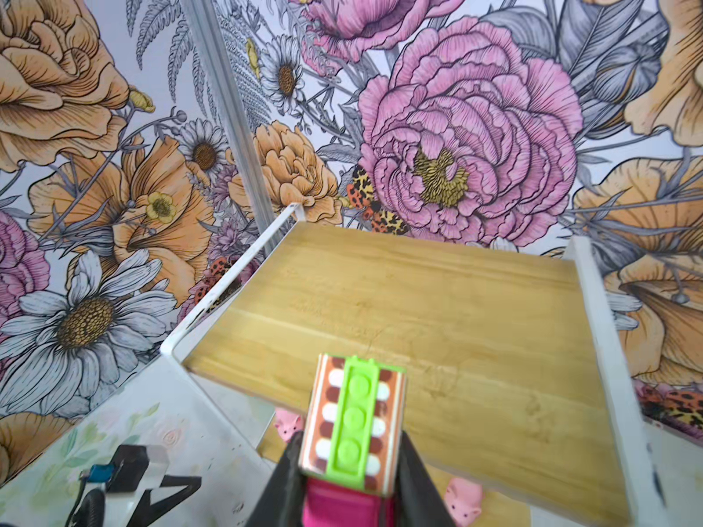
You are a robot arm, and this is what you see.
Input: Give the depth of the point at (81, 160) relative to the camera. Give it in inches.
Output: 19.9 inches
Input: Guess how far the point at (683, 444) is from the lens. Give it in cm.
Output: 44.1 centimeters
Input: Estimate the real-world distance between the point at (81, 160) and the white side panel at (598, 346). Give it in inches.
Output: 28.5 inches
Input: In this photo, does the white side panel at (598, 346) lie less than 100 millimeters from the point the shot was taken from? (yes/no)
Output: no
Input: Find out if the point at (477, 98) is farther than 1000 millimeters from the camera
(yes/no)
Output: no
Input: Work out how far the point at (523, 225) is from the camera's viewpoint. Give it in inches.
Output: 17.8 inches
